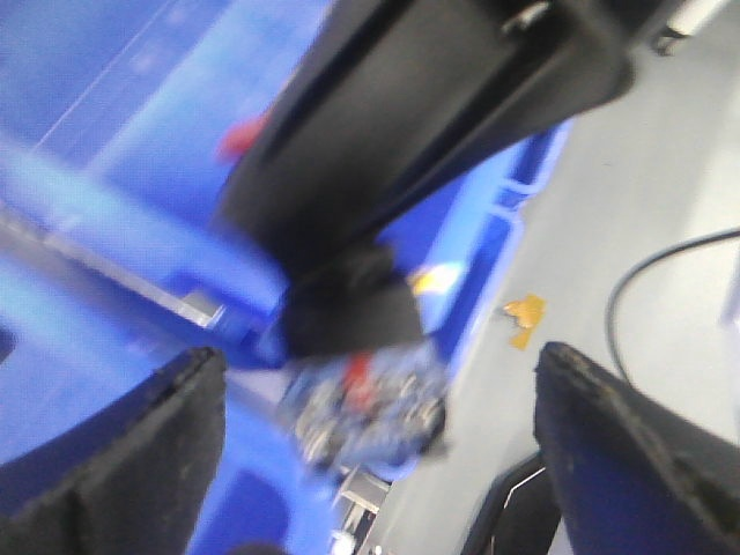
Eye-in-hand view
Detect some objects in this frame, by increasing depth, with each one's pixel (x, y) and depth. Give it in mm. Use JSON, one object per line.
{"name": "red object", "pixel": [357, 385], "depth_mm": 132}
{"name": "yellow object", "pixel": [527, 312], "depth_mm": 1265}

